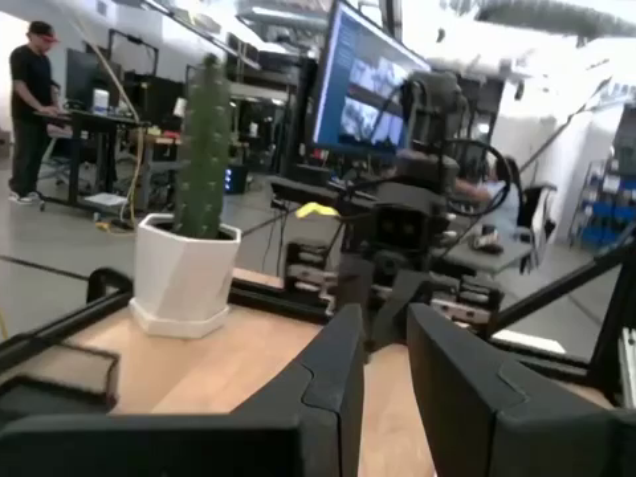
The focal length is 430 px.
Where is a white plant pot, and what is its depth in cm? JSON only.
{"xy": [184, 265], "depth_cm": 53.5}
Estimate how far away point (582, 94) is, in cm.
470.8
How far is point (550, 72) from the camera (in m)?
4.69
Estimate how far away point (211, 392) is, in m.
0.47
